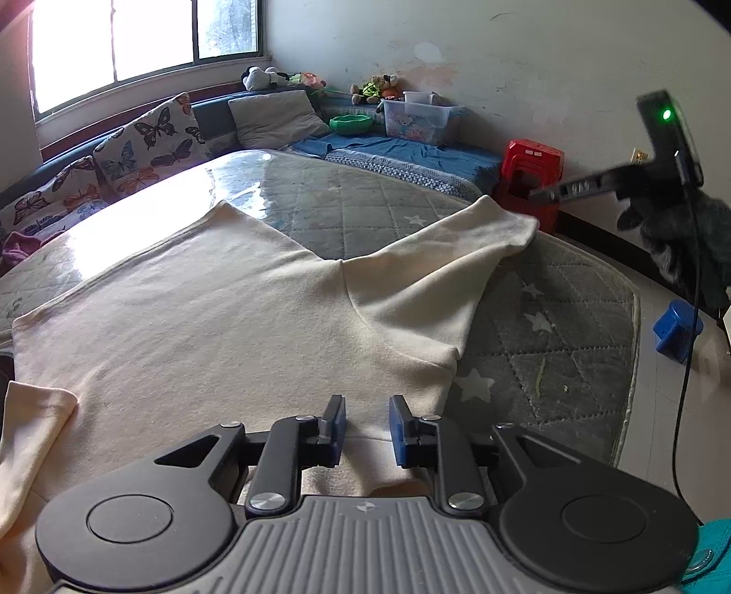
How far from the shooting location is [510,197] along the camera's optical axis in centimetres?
154.1

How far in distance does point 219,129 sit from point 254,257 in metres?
1.93

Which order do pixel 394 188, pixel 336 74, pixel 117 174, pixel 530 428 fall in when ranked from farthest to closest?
1. pixel 336 74
2. pixel 117 174
3. pixel 394 188
4. pixel 530 428

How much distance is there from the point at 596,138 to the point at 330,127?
5.279ft

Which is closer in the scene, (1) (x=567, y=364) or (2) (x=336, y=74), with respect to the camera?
(1) (x=567, y=364)

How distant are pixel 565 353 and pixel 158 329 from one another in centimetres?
29.3

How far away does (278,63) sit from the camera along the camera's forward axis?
2.25 metres

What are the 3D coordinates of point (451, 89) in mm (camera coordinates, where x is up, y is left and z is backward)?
(1409, -512, -1654)

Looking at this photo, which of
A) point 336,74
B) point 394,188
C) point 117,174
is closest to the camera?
point 394,188

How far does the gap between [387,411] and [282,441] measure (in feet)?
0.29

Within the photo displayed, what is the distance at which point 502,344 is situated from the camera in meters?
0.22

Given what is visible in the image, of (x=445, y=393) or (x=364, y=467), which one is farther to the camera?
(x=445, y=393)

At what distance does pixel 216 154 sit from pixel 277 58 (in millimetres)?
1427

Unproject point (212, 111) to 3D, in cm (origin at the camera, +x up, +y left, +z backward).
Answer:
(125.3, 92.1, -158.0)

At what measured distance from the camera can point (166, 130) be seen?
1.35 m

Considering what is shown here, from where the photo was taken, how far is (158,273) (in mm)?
267

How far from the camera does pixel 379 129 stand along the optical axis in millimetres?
1874

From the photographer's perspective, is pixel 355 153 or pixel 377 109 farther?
pixel 377 109

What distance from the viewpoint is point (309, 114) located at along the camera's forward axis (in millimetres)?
1927

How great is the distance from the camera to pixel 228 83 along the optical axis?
6.243 feet

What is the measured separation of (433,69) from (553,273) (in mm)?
2040

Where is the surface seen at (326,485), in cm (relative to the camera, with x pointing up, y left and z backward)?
(-7.1, 1.8, -13.5)

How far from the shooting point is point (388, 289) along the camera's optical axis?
0.24 m
